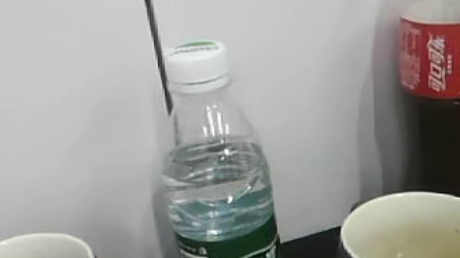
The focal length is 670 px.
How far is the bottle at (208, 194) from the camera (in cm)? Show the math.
True size ≈ 5.4 cm
Edges: (168, 201), (270, 184)
Size in the image = √((270 − 168)² + (201 − 184)²) = 103 px
Distance = focal length × true size / size in the image = 670 × 5.4 / 103 = 35.1 cm
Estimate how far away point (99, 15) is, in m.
0.38
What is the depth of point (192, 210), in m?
0.34
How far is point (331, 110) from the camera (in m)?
0.45
